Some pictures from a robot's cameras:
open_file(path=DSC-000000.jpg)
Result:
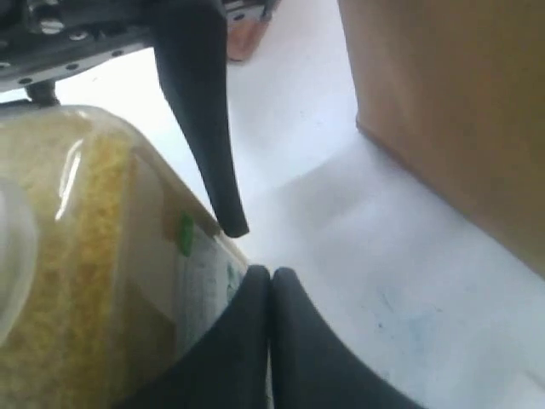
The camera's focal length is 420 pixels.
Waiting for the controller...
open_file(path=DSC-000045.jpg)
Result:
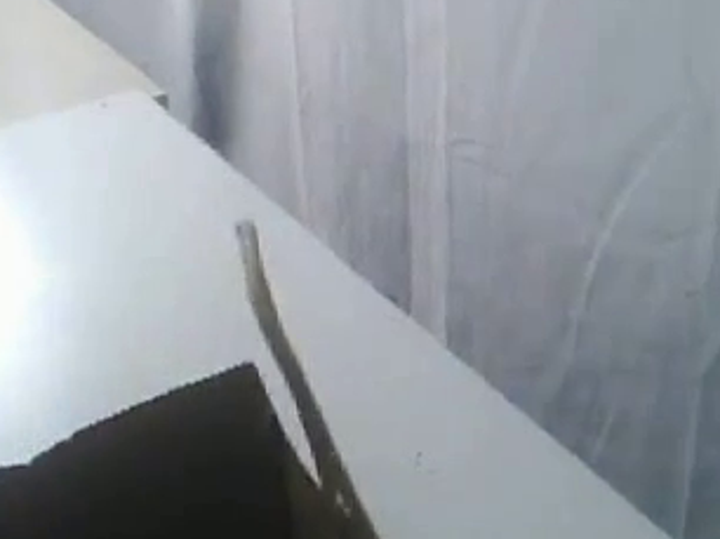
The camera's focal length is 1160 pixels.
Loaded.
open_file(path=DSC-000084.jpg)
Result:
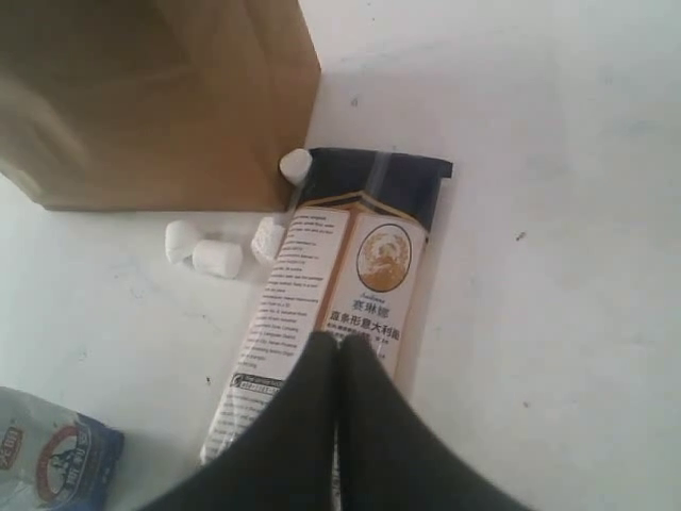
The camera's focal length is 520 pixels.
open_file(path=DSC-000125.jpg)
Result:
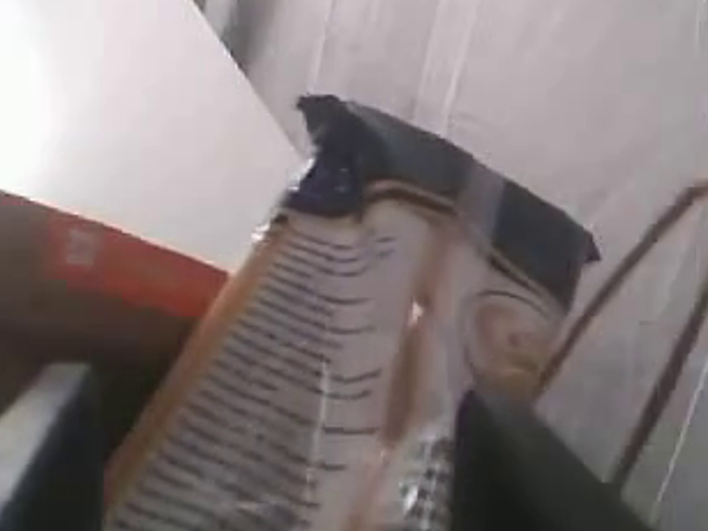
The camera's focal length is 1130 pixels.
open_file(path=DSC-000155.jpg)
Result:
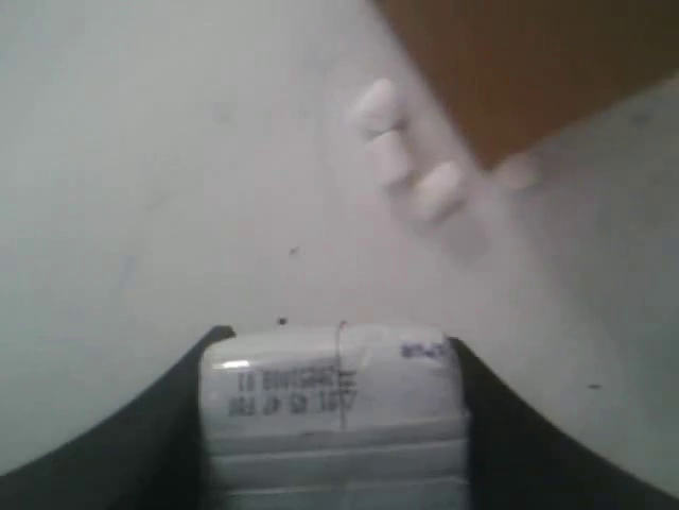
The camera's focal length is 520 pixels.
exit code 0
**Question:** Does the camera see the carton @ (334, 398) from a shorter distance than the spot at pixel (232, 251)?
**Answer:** yep

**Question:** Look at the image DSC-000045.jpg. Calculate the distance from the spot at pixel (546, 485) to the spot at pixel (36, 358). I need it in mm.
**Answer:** 362 mm

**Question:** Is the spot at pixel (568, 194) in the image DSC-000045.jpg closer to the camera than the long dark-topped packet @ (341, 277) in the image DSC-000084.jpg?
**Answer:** nope

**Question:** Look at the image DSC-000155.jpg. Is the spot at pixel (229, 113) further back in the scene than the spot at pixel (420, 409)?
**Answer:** yep

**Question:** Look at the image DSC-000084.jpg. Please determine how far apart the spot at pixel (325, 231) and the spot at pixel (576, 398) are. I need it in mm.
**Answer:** 162 mm

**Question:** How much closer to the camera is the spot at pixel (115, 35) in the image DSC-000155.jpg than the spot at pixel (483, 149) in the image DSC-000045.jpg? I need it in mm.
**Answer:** 554 mm

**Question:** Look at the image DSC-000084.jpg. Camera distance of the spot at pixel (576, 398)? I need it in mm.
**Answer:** 264 mm

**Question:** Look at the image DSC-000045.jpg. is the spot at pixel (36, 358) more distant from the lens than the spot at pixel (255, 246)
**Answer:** nope

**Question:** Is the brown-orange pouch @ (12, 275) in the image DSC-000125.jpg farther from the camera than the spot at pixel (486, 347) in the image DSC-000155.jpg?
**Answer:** nope

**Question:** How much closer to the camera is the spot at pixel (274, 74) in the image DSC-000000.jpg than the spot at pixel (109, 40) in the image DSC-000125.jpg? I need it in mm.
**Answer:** 794 mm

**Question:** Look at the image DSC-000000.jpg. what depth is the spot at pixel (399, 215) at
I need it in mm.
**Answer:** 192 mm

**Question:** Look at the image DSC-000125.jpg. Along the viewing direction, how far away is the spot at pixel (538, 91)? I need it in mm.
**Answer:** 779 mm

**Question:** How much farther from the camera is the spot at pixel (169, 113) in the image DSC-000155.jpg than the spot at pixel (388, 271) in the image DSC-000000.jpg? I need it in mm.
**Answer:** 148 mm

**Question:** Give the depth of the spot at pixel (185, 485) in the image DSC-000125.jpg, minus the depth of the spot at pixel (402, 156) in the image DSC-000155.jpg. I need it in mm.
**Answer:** -112 mm

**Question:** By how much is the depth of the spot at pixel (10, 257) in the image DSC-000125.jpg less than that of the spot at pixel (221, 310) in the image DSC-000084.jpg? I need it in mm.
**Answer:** 108 mm

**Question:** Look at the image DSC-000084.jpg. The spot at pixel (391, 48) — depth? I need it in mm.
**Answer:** 437 mm

